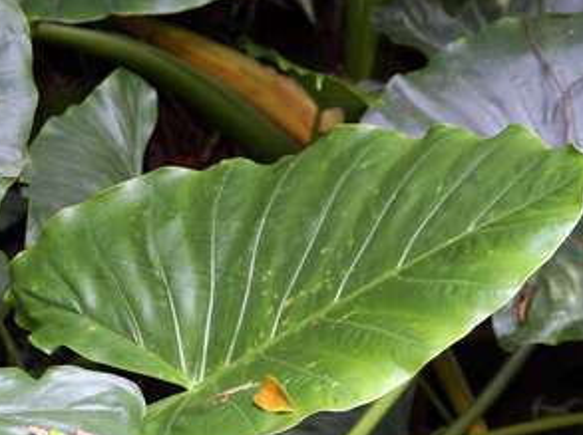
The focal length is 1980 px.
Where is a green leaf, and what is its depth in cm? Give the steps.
Pixel: (295, 273)
Edge pixels: (32, 336), (582, 201)
Size in the image = √((582 - 32)² + (336 - 201)²) = 566 px
Actual size ≈ 38.6 cm
Distance from the camera = focal length · actual size / size in the image = 1980 · 38.6 / 566 = 135.0 cm
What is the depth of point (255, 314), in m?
1.356
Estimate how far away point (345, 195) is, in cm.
137.4
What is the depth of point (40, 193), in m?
1.651
